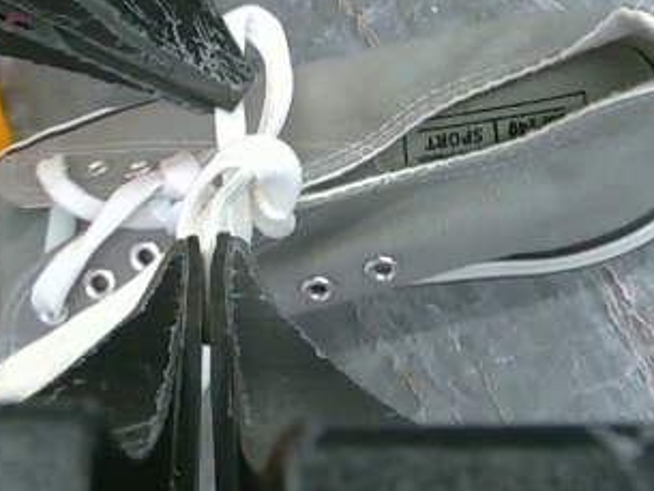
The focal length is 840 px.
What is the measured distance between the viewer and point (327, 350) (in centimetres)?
25.6

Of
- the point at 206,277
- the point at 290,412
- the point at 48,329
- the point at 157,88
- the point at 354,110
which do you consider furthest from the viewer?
the point at 48,329

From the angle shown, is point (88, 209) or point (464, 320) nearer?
point (88, 209)

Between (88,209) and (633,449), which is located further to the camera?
(88,209)

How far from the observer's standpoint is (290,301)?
21.9 centimetres

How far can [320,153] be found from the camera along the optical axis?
204mm

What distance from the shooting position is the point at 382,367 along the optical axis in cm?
25.1

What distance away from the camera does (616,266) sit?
0.235m

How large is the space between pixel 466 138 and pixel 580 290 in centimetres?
6.4

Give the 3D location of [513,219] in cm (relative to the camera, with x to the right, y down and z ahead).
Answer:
(4.2, -0.6, 19.7)

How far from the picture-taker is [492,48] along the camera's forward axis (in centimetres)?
20.0

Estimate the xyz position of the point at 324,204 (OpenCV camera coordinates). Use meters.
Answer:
(-0.001, -0.010, 0.199)

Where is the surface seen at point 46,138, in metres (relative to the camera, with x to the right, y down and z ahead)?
(-0.092, -0.035, 0.267)

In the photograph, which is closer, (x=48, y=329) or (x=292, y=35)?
(x=48, y=329)

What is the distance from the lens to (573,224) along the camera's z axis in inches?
7.89

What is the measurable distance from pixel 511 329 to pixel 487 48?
0.081 metres

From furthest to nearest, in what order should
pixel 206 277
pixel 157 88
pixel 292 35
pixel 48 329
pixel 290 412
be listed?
pixel 292 35 > pixel 48 329 > pixel 157 88 > pixel 206 277 > pixel 290 412

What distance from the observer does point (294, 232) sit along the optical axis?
0.204m

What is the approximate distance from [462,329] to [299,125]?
77 millimetres

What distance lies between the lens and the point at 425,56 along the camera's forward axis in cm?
21.0

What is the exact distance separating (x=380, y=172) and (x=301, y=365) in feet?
0.375

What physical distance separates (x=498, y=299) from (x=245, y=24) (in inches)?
4.23
